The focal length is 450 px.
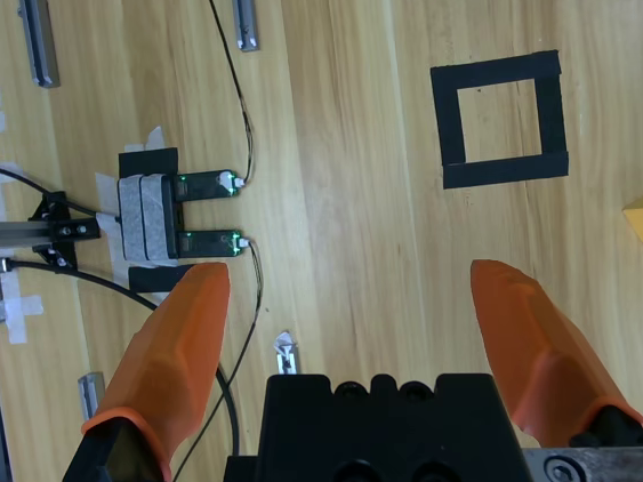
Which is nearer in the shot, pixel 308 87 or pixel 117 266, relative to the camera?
pixel 308 87

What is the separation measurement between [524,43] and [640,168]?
0.454ft

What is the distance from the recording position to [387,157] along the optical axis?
38.1 cm

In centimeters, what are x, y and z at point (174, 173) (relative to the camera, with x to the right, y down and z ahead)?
(-13.1, -6.0, 40.3)

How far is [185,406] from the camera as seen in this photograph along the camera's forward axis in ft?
0.331

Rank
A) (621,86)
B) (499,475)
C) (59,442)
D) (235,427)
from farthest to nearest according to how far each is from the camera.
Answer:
(59,442)
(235,427)
(621,86)
(499,475)

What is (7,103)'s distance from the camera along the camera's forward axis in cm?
42.1

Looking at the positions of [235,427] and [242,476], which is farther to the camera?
[235,427]

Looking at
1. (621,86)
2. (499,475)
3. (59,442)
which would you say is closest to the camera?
(499,475)

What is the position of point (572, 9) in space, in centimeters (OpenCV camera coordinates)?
(20.3, -18.7, 35.7)

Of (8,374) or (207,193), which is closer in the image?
(207,193)

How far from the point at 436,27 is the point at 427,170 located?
4.63 inches

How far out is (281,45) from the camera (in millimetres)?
387

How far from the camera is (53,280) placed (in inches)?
16.78

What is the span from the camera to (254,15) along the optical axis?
383 millimetres

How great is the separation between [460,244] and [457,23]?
18.3 centimetres

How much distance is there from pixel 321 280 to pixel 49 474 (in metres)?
0.335

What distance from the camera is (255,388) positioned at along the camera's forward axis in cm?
40.7

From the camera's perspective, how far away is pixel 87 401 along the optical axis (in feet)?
1.373

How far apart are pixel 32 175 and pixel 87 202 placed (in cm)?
6.0

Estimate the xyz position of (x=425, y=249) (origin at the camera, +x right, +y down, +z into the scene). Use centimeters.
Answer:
(8.9, 0.7, 38.1)

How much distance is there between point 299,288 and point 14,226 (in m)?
0.236

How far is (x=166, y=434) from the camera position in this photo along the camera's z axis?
3.66 inches
